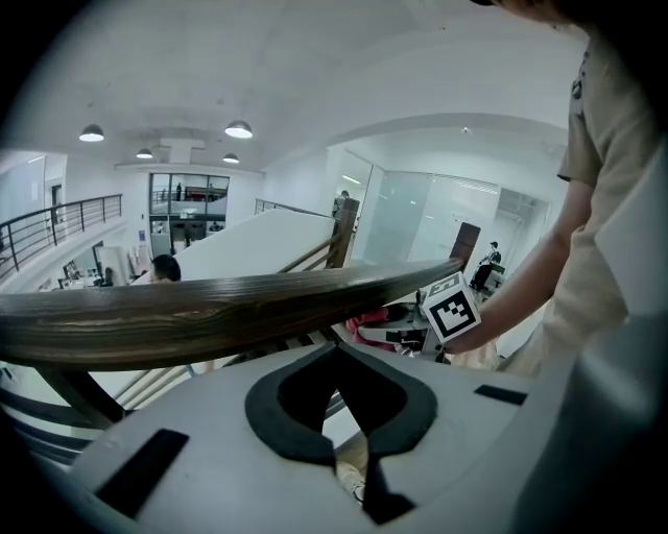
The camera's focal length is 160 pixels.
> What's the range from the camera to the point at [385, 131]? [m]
Approx. 1.51 m
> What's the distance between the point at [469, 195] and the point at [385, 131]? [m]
Approx. 2.02 m
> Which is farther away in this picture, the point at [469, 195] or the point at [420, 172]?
The point at [420, 172]
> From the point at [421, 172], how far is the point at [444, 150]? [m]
Approx. 0.67 m
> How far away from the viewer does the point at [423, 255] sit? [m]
Approx. 3.06 m
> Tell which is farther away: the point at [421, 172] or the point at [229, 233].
The point at [421, 172]
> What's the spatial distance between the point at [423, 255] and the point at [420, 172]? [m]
Approx. 1.81 m
